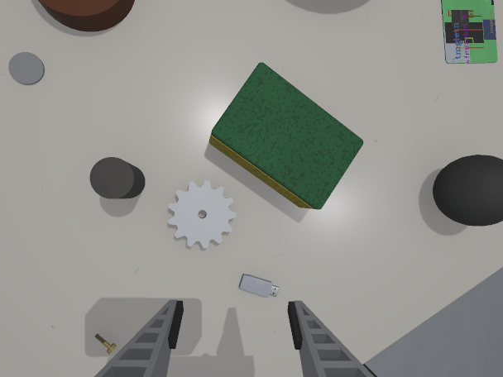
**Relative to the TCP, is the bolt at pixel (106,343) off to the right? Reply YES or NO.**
NO

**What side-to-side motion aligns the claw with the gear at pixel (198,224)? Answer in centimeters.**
left by 2.8 centimeters

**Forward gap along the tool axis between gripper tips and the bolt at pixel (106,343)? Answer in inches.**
2.3 inches

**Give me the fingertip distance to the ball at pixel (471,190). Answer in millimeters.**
201 millimeters

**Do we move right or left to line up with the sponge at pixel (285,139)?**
right

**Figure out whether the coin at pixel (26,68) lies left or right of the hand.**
left

